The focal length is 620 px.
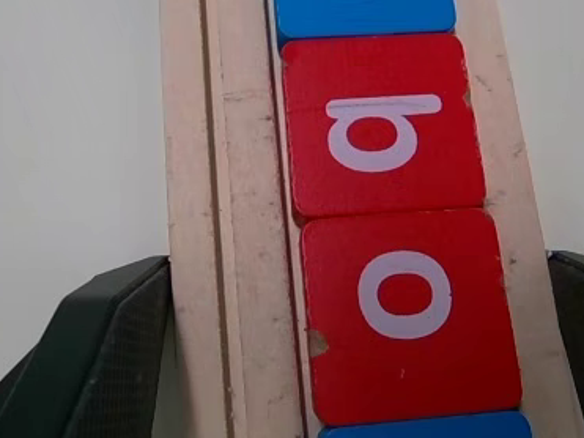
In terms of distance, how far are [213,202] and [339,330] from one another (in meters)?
0.027

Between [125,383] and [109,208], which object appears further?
[109,208]

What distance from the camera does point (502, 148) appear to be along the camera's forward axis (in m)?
0.100

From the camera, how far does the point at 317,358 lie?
86 mm

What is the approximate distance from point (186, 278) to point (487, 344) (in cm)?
4.5

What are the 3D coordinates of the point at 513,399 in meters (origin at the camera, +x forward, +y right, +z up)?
(0.085, 0.031, -0.025)

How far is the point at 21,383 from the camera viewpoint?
0.065 metres

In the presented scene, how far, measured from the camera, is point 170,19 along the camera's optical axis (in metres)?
0.103

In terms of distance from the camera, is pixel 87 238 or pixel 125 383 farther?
pixel 87 238

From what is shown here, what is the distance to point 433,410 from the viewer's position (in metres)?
0.084

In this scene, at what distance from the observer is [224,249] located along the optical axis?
9.3cm

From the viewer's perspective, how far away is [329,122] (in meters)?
0.094

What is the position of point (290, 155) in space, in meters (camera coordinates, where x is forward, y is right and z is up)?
(0.093, 0.000, 0.010)

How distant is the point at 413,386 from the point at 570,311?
0.090 ft

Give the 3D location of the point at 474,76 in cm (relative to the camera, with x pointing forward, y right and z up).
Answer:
(10.3, 3.1, 2.4)

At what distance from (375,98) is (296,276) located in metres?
0.030

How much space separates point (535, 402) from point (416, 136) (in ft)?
0.141

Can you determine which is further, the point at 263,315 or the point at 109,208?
the point at 109,208

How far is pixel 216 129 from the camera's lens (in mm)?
98

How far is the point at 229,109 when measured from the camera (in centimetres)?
9.9

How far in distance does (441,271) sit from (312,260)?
1.9cm
